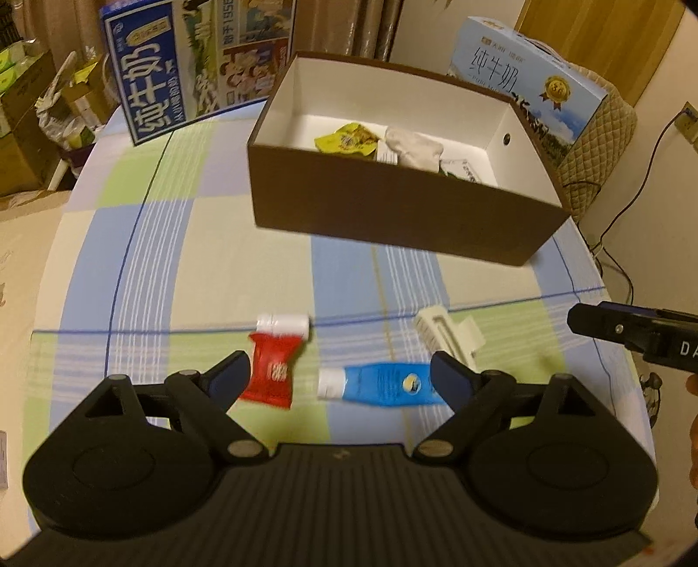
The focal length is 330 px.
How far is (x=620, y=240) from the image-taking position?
70.4cm

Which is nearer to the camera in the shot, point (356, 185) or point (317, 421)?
point (317, 421)

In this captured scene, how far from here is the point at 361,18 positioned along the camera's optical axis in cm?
102.0

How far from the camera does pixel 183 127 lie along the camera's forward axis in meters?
0.435

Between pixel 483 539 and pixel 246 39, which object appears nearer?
pixel 483 539

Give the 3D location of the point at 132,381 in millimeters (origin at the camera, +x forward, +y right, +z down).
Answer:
(255, -201, 100)

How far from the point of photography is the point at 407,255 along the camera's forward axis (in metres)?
0.371

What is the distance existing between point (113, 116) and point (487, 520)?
0.687 meters

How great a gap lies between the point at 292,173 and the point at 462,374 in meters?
0.235

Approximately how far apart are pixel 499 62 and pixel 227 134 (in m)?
0.473

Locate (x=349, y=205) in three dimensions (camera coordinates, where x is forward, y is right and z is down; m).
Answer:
(0.318, 0.008, -0.071)

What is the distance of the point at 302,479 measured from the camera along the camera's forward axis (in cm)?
5.1

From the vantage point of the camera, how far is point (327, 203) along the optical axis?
0.317m

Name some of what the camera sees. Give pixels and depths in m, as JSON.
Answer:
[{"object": "pale sock", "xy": [414, 146], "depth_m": 0.386}, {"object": "yellow packet", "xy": [347, 139], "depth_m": 0.435}, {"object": "table", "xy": [183, 261], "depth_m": 0.326}]

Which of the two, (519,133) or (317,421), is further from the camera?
(519,133)

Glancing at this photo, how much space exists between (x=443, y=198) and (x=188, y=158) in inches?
13.53

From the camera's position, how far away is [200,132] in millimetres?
434

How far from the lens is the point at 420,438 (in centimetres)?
27.1
